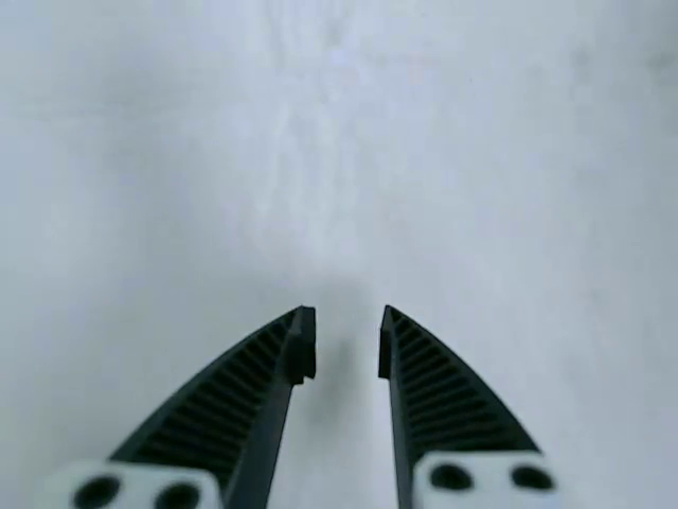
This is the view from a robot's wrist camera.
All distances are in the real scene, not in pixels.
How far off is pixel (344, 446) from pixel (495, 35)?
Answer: 13.1 centimetres
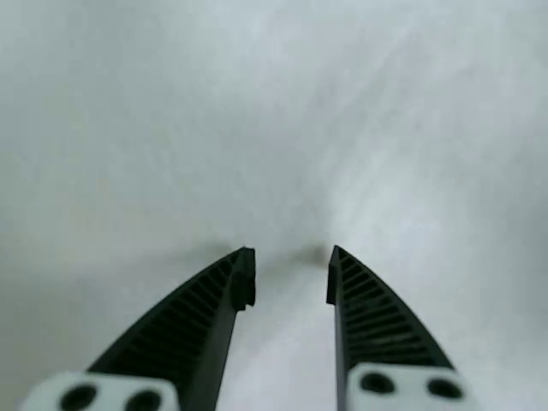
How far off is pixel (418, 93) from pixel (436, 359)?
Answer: 8.3 centimetres
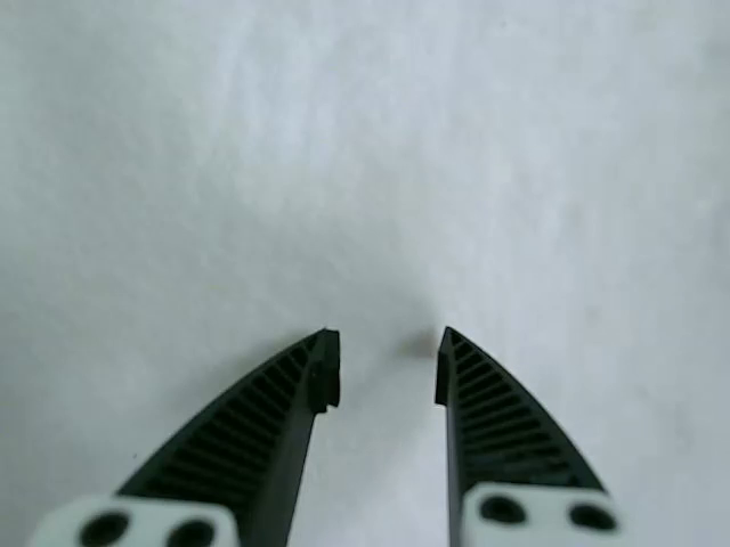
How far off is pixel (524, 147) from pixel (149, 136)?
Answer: 9.1 centimetres
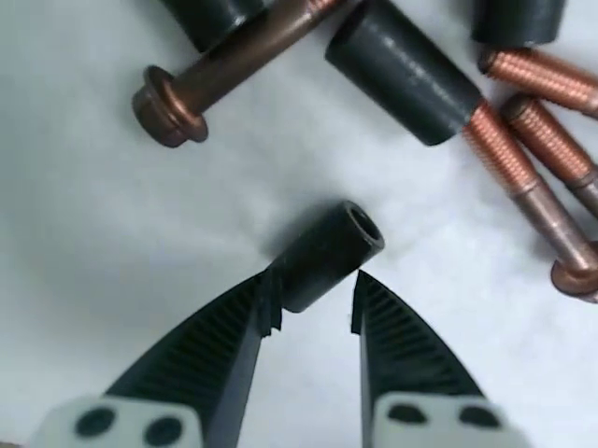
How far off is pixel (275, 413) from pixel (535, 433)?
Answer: 11.4 centimetres
